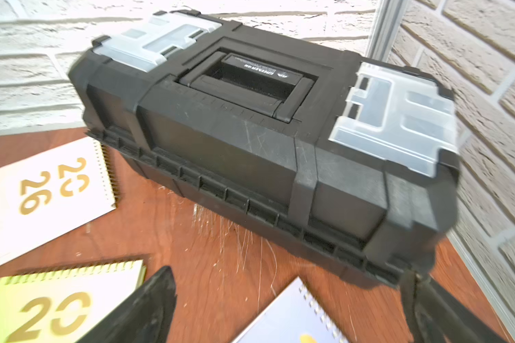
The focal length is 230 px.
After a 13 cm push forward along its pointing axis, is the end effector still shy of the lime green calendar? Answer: No
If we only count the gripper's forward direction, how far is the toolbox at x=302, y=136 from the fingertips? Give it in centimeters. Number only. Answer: 11.2
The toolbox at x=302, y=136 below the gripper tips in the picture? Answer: No
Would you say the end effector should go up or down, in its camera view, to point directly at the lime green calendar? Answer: down
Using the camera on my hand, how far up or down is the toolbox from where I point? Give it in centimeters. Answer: up: 1.1
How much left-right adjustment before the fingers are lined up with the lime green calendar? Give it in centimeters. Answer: left: 27.4
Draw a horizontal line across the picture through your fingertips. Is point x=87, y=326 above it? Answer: No
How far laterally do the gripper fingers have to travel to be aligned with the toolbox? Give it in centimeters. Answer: right: 0.8
